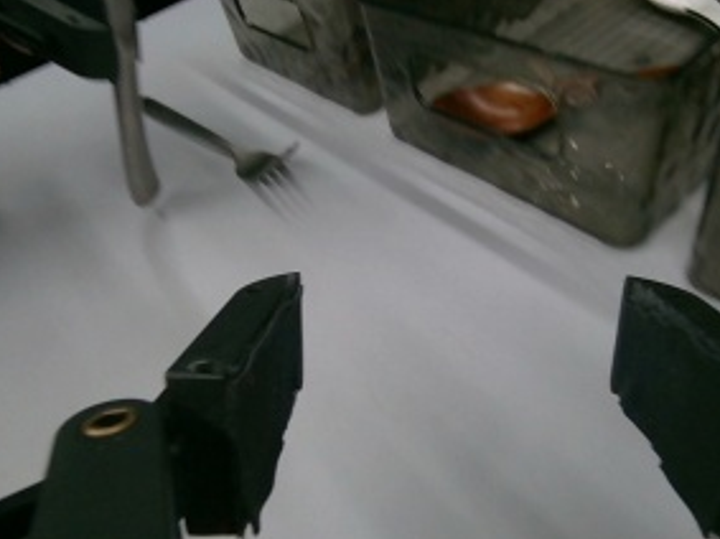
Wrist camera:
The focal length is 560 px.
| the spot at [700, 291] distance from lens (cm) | 19 |
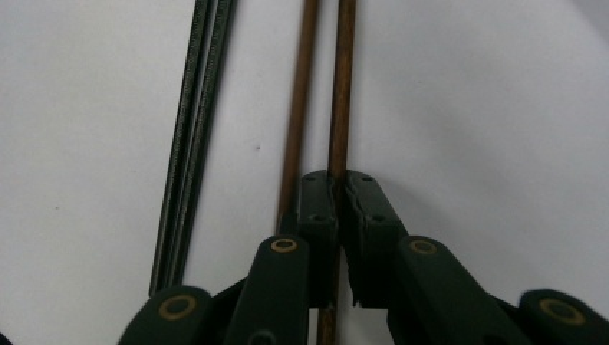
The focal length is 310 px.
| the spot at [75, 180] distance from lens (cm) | 11 |
